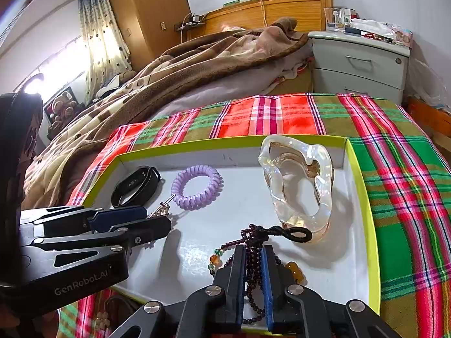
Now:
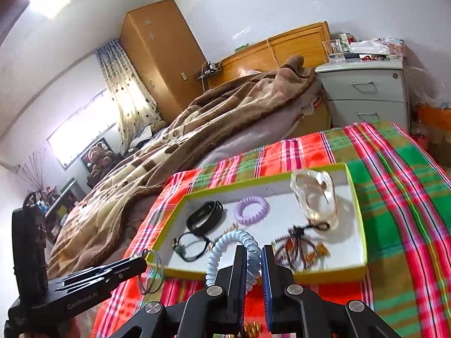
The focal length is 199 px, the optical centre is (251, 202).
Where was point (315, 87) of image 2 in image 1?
[303, 52]
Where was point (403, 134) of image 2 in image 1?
[412, 121]
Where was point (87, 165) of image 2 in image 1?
[50, 116]
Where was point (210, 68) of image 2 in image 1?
[192, 20]
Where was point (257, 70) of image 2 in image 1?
[243, 27]
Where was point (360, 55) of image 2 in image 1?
[363, 32]
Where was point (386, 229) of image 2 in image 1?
[395, 252]
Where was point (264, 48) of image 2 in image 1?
[256, 7]
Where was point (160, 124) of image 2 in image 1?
[129, 74]
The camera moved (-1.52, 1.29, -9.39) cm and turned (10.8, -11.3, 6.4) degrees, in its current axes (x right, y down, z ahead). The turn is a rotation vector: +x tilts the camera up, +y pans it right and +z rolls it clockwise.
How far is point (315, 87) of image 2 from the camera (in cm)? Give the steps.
Same point in image 1: (303, 52)
Lens distortion: too large to triangulate
Estimated depth: about 77.3 cm
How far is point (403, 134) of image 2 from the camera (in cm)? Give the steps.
Same point in image 1: (412, 121)
Lens distortion: too large to triangulate
Estimated depth: about 27.4 cm
